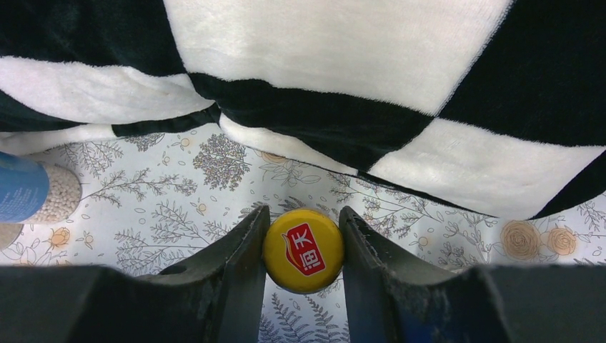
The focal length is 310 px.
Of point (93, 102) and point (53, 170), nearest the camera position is point (93, 102).
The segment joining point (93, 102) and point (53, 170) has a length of 117 mm.
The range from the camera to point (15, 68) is 194 mm.
